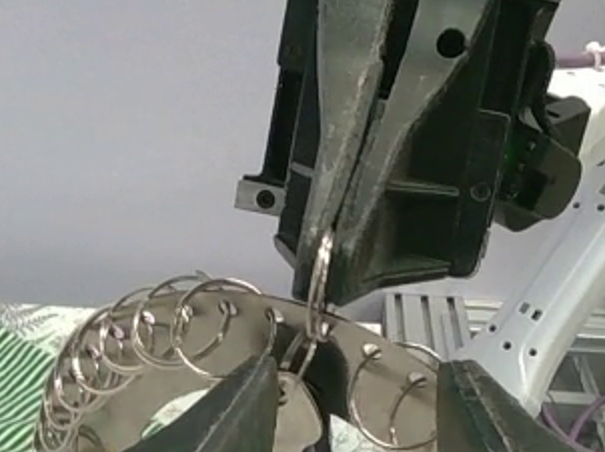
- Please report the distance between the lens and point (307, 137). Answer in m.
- 0.226 m
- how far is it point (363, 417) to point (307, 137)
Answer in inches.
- 3.7 in
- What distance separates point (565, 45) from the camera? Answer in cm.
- 73.3 cm
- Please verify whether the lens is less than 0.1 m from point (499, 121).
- no
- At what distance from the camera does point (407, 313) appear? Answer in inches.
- 33.5 in
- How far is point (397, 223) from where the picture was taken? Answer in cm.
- 21.8 cm
